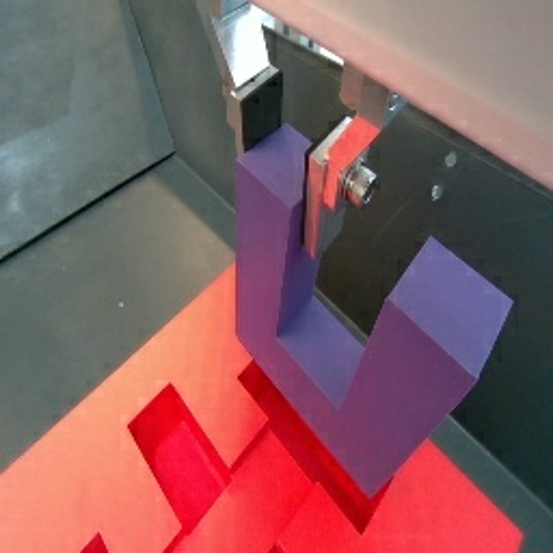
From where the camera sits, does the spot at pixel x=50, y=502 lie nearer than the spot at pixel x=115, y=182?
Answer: Yes
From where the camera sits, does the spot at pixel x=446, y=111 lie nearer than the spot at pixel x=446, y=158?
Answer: Yes
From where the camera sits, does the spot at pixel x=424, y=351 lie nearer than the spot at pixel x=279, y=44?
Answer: Yes
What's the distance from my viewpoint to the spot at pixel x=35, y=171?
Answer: 37.6 cm
